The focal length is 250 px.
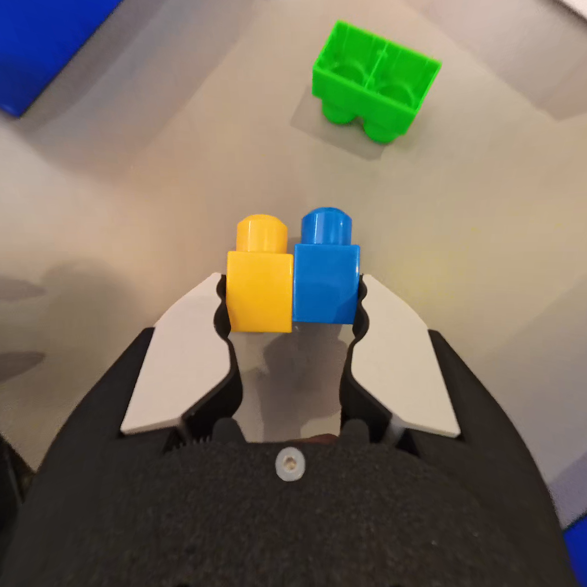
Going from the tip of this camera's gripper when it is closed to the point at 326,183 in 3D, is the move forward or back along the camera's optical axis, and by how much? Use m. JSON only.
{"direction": "forward", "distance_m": 0.029}

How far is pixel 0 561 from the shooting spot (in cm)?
19.4

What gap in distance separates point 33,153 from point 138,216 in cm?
9.6

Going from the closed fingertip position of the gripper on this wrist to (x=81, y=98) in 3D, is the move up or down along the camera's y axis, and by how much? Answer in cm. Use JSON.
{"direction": "up", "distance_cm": 13.6}

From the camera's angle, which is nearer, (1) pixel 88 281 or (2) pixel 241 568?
(2) pixel 241 568

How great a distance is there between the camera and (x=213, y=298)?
10.3 cm

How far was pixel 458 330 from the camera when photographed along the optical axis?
0.531ft

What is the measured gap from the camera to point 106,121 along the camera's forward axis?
0.183 m

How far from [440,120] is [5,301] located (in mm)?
335

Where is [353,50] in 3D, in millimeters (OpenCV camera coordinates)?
(36, -144, 146)

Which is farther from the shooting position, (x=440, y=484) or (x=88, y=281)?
(x=88, y=281)

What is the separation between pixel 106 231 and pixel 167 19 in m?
0.167

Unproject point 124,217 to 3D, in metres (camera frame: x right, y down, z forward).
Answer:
(-0.122, -0.055, 0.178)

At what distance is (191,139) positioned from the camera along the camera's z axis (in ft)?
0.588

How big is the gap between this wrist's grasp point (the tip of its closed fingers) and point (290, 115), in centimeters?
12.3

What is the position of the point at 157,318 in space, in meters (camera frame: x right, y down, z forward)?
(-0.095, 0.017, 0.172)

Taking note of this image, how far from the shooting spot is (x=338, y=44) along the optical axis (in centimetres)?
14.6

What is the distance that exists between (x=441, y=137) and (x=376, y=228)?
7.8 cm

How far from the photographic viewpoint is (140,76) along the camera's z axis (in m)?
0.184

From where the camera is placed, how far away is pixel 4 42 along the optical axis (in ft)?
0.506

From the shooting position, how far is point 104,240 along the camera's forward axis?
177 mm

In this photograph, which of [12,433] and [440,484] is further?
[12,433]

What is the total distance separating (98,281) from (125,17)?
202mm

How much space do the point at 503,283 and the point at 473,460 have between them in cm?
15.4

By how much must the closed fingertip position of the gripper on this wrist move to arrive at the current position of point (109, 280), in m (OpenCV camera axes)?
(-0.130, 0.000, 0.032)
